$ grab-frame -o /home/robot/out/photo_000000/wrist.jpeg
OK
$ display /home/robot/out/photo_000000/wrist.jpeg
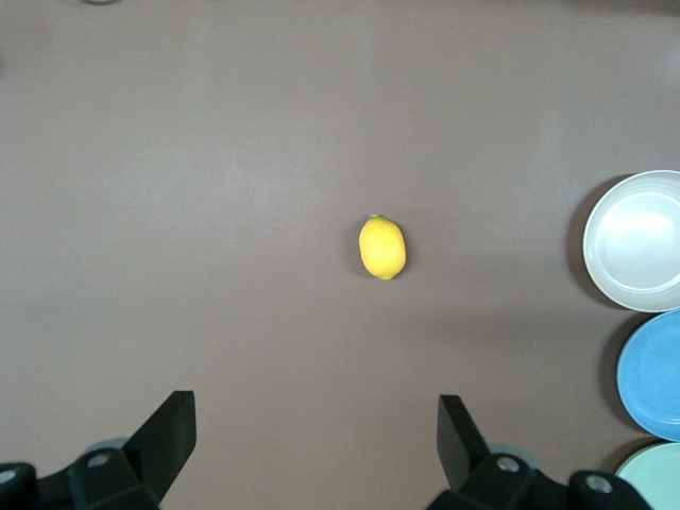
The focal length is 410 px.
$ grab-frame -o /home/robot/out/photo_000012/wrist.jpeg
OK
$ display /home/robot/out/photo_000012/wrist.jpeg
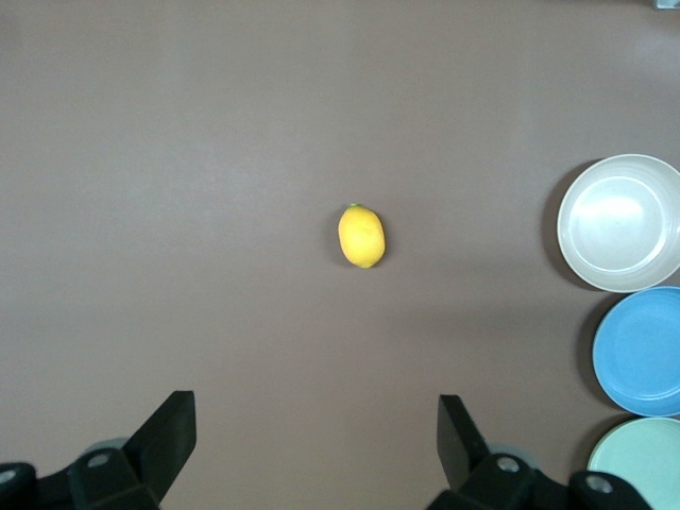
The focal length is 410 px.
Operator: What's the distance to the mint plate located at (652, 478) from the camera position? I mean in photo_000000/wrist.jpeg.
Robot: Around 60.7 cm.
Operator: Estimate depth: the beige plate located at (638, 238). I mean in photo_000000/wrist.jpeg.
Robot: Around 57.8 cm.
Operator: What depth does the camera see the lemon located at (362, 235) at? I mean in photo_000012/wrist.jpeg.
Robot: Around 56.0 cm.
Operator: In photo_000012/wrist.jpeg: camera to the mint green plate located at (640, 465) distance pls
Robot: Around 62.9 cm.
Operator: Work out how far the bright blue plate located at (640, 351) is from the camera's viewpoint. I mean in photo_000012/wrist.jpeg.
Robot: Around 61.4 cm.
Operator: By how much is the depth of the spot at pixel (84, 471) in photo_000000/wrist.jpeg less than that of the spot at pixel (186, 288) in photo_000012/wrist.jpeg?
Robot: 53.2 cm.
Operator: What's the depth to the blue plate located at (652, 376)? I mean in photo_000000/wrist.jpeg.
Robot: Around 59.6 cm.
